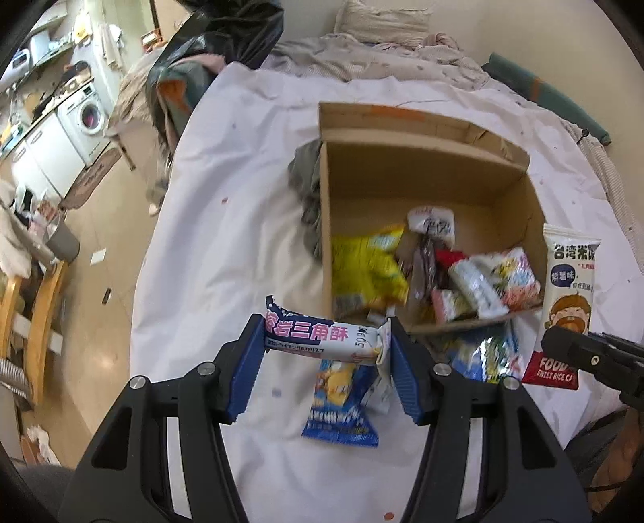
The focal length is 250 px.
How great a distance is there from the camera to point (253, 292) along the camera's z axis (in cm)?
28.9

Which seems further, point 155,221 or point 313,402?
point 155,221

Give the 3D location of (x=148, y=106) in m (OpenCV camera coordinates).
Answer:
(-0.481, -0.418, 0.456)

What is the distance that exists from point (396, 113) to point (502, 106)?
57.8 cm

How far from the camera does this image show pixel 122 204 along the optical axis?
1.127 m

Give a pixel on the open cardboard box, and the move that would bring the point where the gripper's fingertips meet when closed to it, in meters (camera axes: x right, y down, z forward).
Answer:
(426, 169), offset (0.123, -0.140, 0.135)

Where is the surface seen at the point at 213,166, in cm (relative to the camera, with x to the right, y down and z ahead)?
(-17.8, -14.8, 35.3)

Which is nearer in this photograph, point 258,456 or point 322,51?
point 258,456

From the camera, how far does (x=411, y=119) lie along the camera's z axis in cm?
36.8

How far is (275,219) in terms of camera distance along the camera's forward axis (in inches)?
13.56

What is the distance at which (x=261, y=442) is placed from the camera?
19.5 cm

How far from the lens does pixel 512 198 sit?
0.914ft

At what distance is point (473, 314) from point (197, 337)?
1.037ft

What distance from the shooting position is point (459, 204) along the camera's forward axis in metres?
0.330

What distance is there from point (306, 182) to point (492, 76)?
4.561ft

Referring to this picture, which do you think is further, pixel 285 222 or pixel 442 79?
pixel 442 79

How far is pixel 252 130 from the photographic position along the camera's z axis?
16.86 inches

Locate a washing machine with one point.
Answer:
(86,117)

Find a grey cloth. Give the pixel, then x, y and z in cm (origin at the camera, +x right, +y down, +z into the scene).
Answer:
(307,188), at (-2.3, -9.8, 34.2)

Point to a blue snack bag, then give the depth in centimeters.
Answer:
(342, 406), 18.7 centimeters

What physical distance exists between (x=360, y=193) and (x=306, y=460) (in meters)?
0.320
